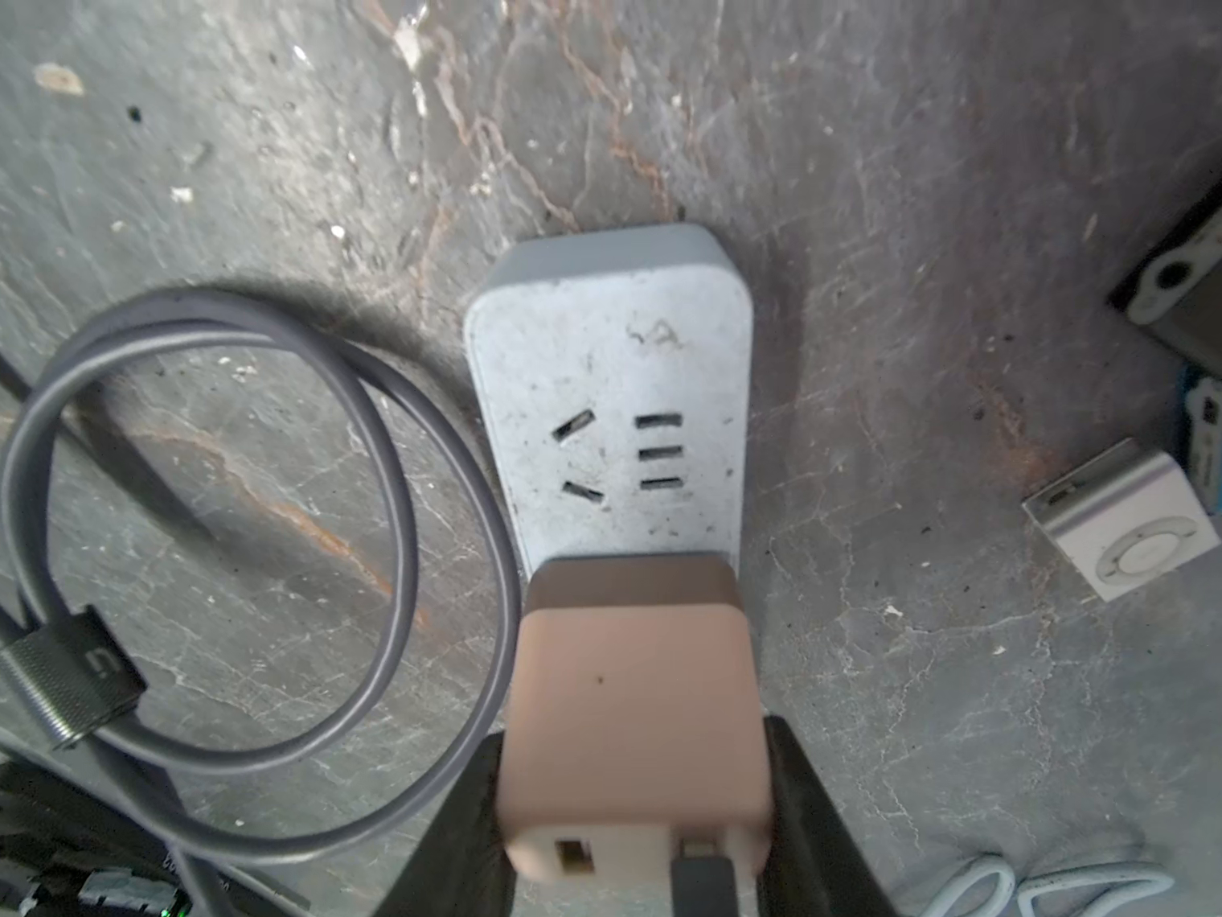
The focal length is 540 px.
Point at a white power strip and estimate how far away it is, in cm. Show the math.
Pixel: (611, 375)
Opposite edges: (480, 404), (749, 395)
Apparent size = sqrt((749 - 480)^2 + (404 - 395)^2) = 269 px
Physical size ≈ 4.3 cm
Distance = focal length * physical size / apparent size = 540 * 4.3 / 269 = 8.6 cm
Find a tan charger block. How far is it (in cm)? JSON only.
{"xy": [631, 717], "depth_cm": 8.2}
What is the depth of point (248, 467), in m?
0.126
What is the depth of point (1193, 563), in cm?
15.6
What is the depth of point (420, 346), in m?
0.109
